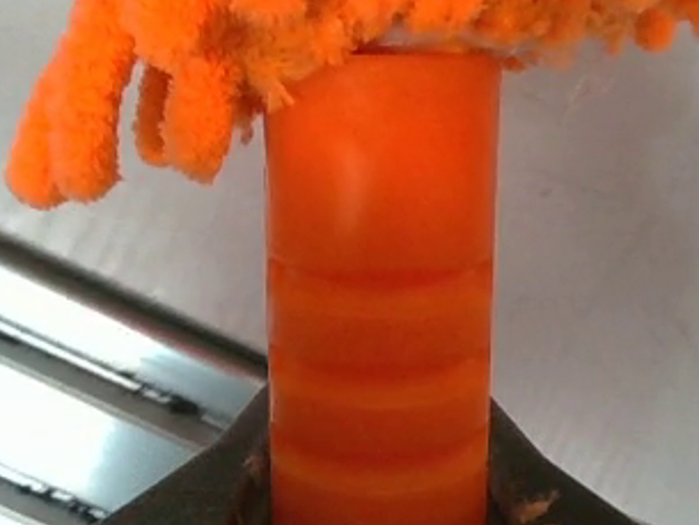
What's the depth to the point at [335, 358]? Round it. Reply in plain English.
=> Approximately 4 inches.
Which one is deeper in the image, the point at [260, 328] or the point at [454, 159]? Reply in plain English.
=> I'd go with the point at [260, 328].
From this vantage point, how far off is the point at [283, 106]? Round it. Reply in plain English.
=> Roughly 4 inches from the viewpoint.
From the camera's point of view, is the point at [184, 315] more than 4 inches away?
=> Yes.
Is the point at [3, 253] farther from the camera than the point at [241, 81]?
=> Yes.
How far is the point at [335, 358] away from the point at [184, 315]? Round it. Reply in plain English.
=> About 4 inches apart.
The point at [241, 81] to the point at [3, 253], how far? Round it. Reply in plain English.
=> I'd say 5 inches.
